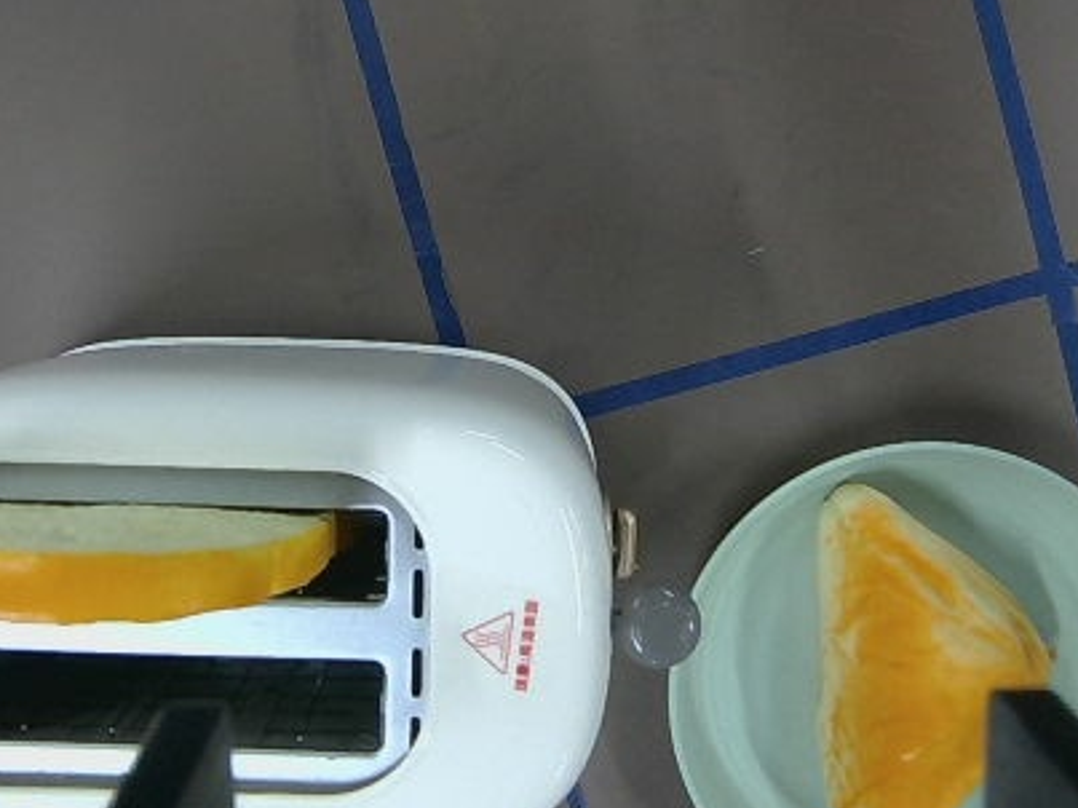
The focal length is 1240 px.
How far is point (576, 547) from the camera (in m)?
0.338
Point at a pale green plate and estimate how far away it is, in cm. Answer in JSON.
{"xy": [744, 699], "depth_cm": 50.5}
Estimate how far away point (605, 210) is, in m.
0.497
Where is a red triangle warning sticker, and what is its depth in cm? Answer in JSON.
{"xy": [493, 635], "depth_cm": 33.9}
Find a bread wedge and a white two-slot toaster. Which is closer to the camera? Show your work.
Bread wedge: pixel (926, 632), depth: about 45.8 cm
White two-slot toaster: pixel (415, 694), depth: about 34.6 cm
Compare the depths: 34.6 < 45.8
Answer: white two-slot toaster
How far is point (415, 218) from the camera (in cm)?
49.8
